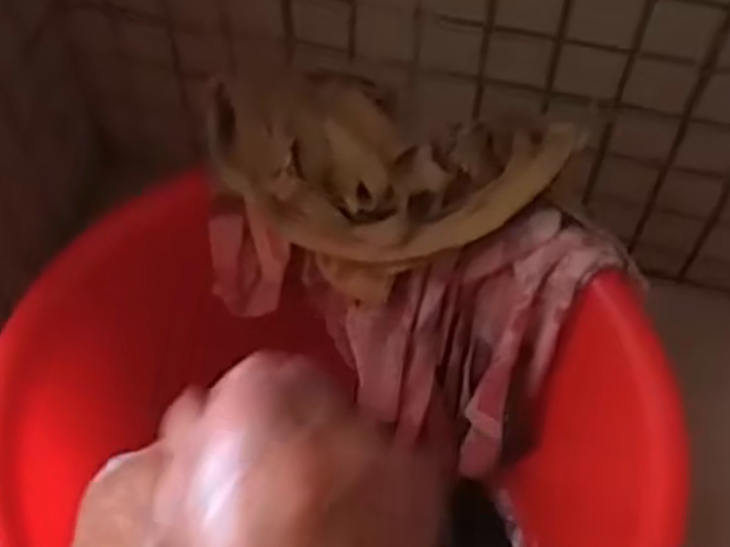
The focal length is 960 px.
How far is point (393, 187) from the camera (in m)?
0.482
